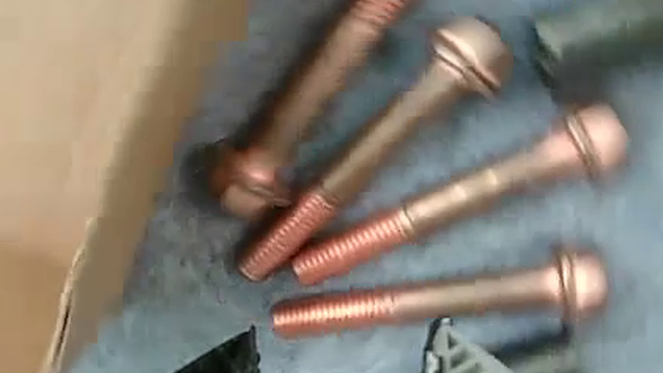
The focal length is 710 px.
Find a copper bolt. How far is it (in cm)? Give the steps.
Position in the image: (588, 147)
Edges: (306, 284), (623, 125)
Size in the image = √((623 - 306)² + (284 - 125)²) = 355 px
True size ≈ 7.4 cm
Depth = focal length · true size / size in the image = 710 · 7.4 / 355 = 14.8 cm
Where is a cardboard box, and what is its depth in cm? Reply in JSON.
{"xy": [13, 29], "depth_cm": 15.4}
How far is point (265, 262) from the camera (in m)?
0.162
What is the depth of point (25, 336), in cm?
14.2
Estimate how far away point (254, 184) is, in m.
0.148
